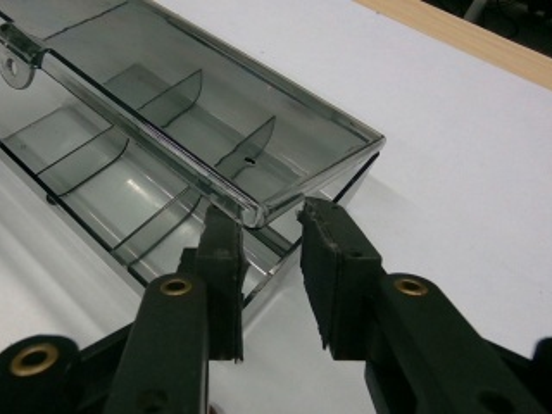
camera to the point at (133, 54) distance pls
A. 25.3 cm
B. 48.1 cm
A

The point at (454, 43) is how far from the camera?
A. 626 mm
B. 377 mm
B

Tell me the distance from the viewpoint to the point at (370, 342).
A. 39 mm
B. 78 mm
B

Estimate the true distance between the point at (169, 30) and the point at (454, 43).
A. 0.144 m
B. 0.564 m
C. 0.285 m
C

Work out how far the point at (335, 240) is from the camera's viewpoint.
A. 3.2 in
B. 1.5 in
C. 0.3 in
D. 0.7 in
A

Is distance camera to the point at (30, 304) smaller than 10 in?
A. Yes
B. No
A

